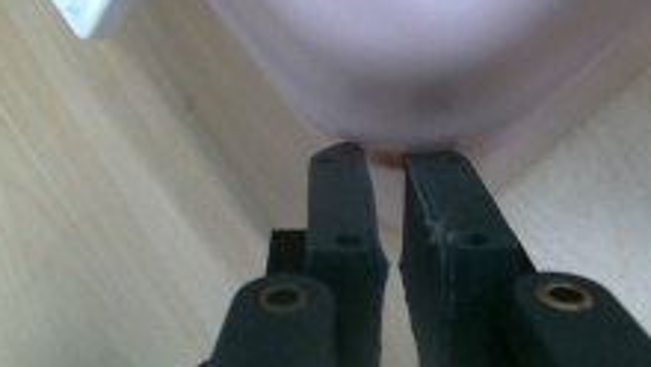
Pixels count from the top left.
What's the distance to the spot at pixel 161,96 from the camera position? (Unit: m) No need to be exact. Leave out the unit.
0.26
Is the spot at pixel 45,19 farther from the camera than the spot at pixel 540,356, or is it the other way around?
spot at pixel 45,19
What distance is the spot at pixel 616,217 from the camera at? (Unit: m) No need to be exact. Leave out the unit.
0.22
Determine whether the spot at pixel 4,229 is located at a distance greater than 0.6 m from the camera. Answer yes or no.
no
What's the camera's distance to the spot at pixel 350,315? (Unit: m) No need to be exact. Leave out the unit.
0.08
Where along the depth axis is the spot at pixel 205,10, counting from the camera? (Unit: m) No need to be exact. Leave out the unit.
0.26
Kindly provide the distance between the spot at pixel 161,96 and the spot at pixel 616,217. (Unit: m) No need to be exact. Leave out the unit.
0.18
